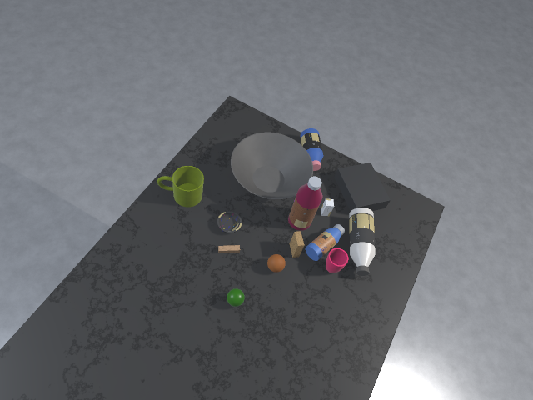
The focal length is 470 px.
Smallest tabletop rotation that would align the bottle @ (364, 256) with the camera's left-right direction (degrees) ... 85°
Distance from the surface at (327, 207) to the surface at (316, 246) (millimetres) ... 120 millimetres
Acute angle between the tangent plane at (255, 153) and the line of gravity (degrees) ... 44°
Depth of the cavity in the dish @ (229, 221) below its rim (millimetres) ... 13 millimetres
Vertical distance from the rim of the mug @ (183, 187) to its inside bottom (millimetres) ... 72 millimetres
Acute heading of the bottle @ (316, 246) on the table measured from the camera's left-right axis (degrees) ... 44°
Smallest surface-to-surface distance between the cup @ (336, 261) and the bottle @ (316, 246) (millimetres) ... 11 millimetres
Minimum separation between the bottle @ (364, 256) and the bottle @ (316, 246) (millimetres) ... 12 millimetres
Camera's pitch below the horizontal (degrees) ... 56°
